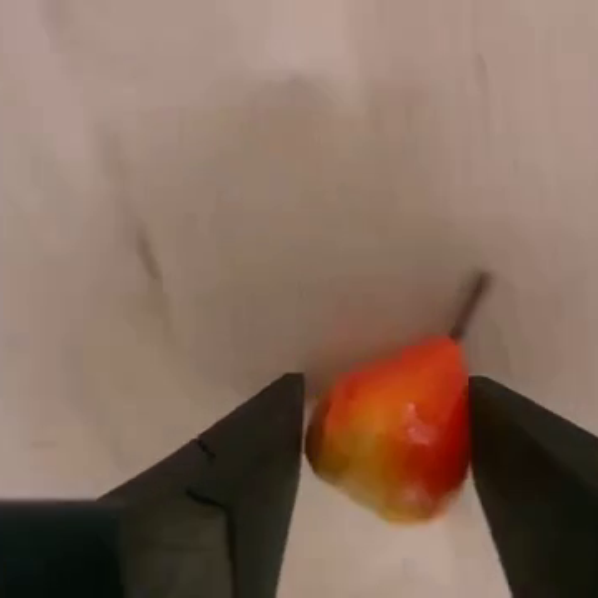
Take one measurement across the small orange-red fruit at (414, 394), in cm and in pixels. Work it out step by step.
Actual size ≈ 2.5 cm
Endpoints: (333, 384), (468, 401)
Size in the image = √((468 − 333)² + (401 − 384)²) = 136 px
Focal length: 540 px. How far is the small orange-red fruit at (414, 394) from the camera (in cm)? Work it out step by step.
Depth = focal length × actual size ÷ size in the image = 540 × 2.5 ÷ 136 = 9.9 cm
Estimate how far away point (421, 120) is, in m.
0.097
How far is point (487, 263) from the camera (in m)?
0.104
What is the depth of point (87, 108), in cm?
9.4
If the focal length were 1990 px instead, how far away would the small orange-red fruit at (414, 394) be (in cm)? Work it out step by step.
Depth = focal length × actual size ÷ size in the image = 1990 × 2.5 ÷ 136 = 36.6 cm
